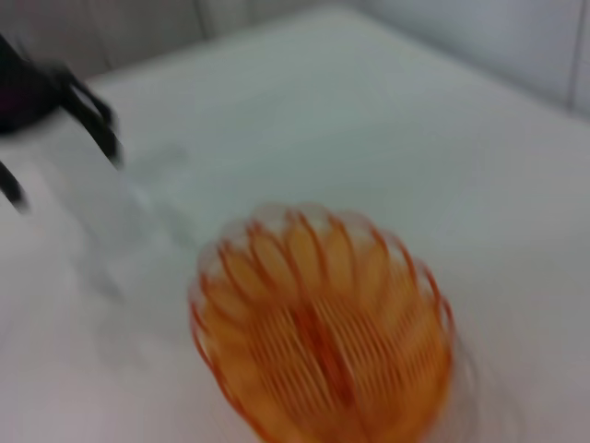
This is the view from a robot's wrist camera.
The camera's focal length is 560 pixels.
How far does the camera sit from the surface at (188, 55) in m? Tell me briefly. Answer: I'd estimate 0.773 m.
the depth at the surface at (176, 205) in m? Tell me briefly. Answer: I'd say 0.504 m.
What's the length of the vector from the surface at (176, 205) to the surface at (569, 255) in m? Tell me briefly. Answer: 0.322 m
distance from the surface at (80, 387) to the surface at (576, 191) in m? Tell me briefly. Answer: ~0.396 m
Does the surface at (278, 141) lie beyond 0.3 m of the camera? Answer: yes
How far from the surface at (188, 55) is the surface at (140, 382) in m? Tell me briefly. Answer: About 0.534 m apart.
